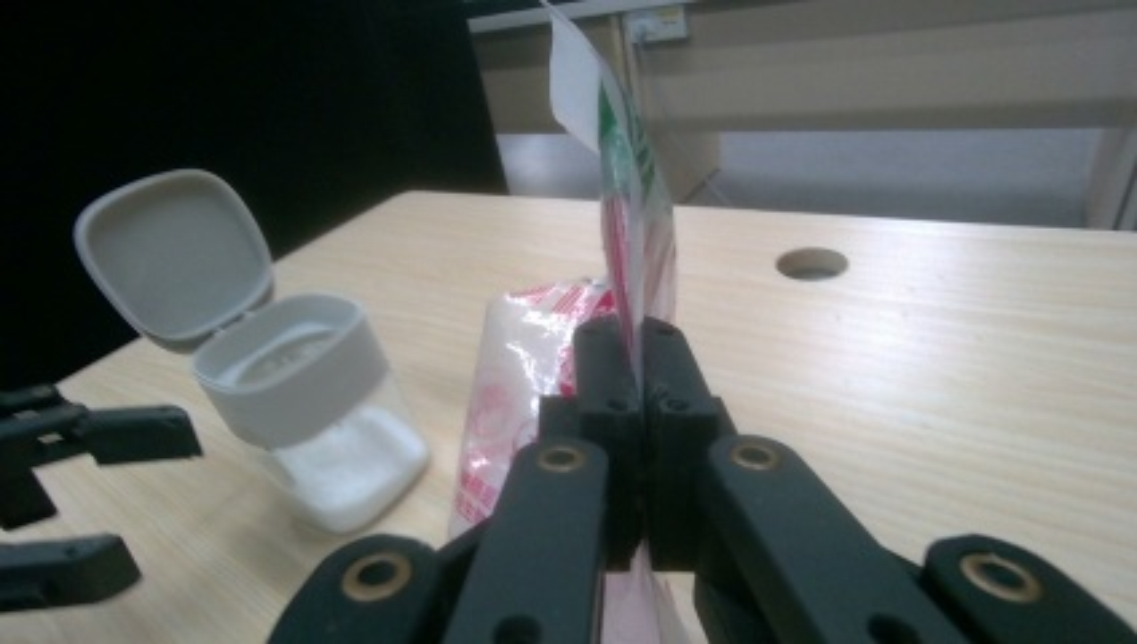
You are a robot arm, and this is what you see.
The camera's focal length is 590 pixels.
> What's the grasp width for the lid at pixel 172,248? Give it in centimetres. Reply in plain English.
To grasp the lid at pixel 172,248, the gripper must open about 7.7 cm.
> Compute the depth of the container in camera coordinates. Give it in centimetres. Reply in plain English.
From where the picture was taken, the container is about 25.0 cm away.
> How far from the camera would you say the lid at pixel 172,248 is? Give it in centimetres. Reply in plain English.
The lid at pixel 172,248 has a depth from the camera of 28.2 cm.
